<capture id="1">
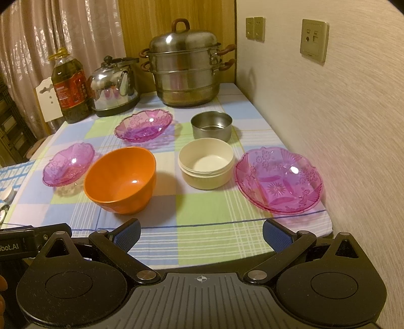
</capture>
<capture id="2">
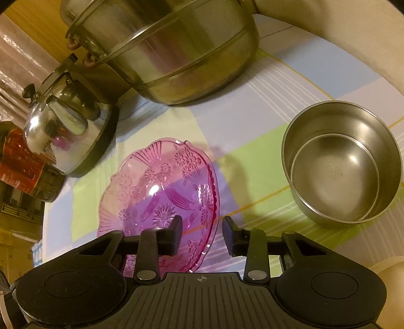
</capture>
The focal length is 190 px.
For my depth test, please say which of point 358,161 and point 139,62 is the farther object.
Point 139,62
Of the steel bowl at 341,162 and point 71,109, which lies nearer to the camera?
The steel bowl at 341,162
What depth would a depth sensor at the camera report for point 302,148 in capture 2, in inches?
7.0 in
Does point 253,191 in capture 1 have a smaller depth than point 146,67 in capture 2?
Nope
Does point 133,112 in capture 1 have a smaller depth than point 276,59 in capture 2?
Nope
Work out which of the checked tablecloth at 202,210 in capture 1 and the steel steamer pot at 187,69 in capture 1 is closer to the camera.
The checked tablecloth
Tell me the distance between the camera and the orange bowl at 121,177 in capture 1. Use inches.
15.3 in
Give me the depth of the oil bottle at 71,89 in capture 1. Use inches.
23.3 in
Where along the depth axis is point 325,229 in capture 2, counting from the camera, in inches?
5.6 in
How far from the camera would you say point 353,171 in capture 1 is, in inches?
9.5 in
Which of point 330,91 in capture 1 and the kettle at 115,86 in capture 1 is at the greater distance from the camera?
The kettle at 115,86 in capture 1
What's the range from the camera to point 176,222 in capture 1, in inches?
12.9 in
